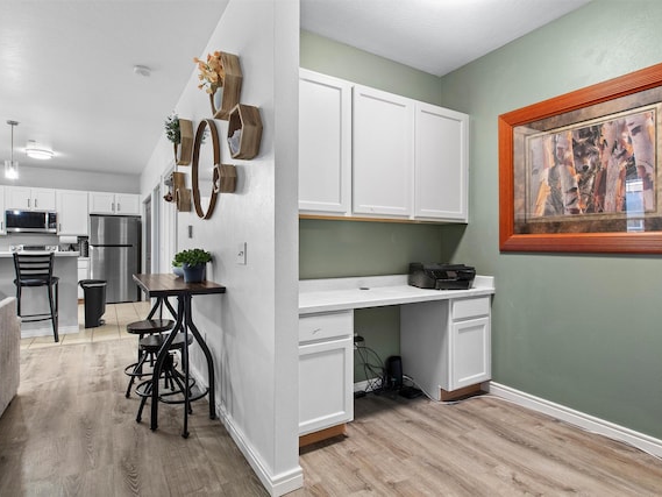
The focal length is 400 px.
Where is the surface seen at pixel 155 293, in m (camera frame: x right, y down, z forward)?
(-0.94, 0.24, 2.14)

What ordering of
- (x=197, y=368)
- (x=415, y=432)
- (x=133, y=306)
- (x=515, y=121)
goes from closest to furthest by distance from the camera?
(x=415, y=432) < (x=515, y=121) < (x=197, y=368) < (x=133, y=306)

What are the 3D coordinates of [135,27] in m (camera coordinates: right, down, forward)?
(-1.27, -1.44, 2.61)

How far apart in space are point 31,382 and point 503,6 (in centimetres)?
434

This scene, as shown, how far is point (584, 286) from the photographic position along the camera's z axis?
241 cm

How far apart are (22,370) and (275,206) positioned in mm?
3209

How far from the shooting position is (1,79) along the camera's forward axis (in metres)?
3.38

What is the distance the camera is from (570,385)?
247cm

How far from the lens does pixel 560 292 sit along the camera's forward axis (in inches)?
99.9

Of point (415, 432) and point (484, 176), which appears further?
point (484, 176)

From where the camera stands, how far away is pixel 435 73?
334 cm

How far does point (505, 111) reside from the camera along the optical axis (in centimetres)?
286

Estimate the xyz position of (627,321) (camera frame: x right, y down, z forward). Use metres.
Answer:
(1.67, 0.41, 2.21)

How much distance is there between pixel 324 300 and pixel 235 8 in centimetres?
173

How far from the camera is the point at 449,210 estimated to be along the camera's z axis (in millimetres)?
3036

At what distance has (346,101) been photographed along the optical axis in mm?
2514

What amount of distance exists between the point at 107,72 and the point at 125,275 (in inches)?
191

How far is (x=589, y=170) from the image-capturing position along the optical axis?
2.37 metres

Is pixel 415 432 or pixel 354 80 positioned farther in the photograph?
pixel 354 80

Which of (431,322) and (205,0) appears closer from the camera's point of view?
(205,0)

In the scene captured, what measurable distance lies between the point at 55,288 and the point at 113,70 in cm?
291

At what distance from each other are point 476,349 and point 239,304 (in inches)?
68.3

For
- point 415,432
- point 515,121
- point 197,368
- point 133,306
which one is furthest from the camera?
point 133,306
